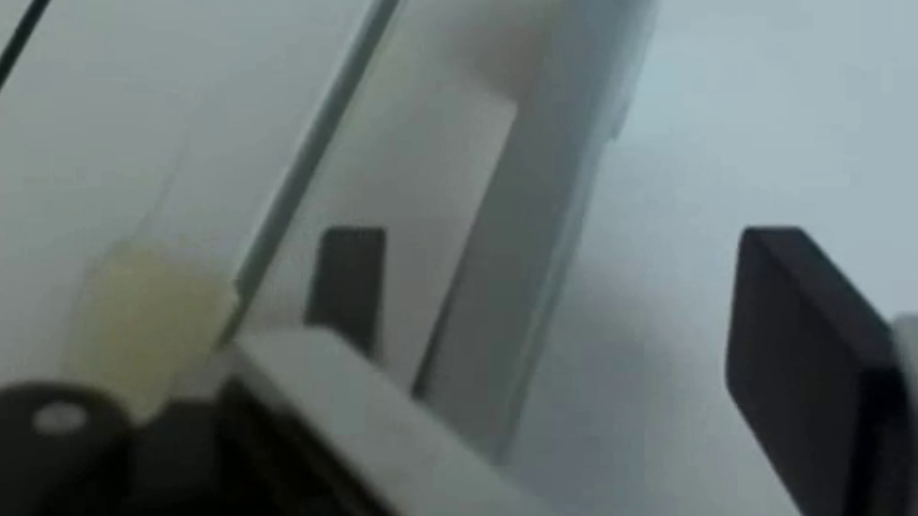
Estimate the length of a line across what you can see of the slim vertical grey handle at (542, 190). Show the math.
Actual span ≈ 1.4 cm
Edges: (492, 173), (587, 207)
Span in the image = √((587 − 492)² + (207 − 173)²) = 101 px
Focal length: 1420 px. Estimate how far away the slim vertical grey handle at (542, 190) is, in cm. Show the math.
Distance from the camera = focal length × actual span ÷ span in the image = 1420 × 1.4 ÷ 101 = 19.7 cm
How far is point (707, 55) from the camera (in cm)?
23.3
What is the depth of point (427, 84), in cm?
22.3
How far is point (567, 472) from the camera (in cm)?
18.5
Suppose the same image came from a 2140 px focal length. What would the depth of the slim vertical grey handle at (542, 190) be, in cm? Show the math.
Distance from the camera = focal length × actual span ÷ span in the image = 2140 × 1.4 ÷ 101 = 29.7 cm
